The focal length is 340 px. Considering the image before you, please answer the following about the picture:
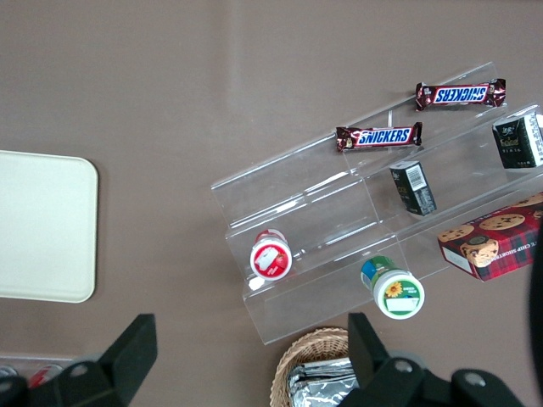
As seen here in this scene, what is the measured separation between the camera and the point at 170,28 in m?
0.549

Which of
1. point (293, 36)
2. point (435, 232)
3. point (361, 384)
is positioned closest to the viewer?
point (361, 384)

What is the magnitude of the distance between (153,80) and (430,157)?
48.2 cm

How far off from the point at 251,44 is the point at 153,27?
161 mm

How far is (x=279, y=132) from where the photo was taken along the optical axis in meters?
0.570

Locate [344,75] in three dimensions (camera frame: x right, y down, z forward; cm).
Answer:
(11.3, -20.9, 56.2)

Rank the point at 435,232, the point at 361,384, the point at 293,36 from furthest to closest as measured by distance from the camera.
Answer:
the point at 293,36
the point at 435,232
the point at 361,384

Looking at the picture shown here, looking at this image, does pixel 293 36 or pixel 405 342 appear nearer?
pixel 293 36

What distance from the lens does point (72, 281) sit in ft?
1.955

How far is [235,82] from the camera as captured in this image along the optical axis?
0.562m

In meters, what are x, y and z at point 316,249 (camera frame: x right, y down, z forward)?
(0.069, 0.085, 0.590)

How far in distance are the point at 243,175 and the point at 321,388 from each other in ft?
1.197

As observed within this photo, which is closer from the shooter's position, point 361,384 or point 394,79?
point 361,384

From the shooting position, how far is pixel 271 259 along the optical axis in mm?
395

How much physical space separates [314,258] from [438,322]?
0.255 meters

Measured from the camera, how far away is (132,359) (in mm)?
119

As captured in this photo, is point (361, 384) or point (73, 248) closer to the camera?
point (361, 384)

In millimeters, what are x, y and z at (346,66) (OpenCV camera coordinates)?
(116, -224, 560)

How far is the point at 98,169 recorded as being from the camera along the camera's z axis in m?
0.574

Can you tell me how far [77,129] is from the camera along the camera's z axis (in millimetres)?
569

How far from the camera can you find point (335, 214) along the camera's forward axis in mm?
588

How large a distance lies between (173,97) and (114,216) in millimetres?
228

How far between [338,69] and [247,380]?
1.877 ft
